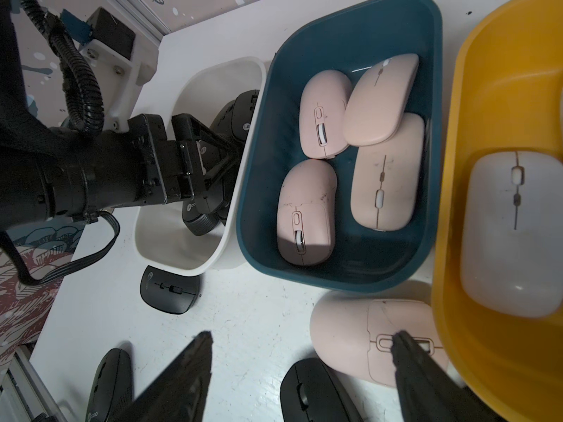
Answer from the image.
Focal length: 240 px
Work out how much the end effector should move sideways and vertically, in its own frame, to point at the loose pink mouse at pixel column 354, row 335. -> right by 3.8 centimeters; down by 6.9 centimeters
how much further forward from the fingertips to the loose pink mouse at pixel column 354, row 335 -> 5.5 centimeters
